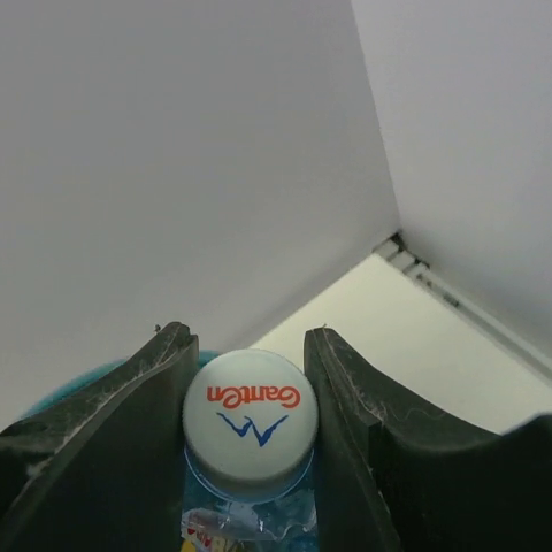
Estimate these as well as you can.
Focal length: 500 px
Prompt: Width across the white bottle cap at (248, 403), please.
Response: 1.1 in

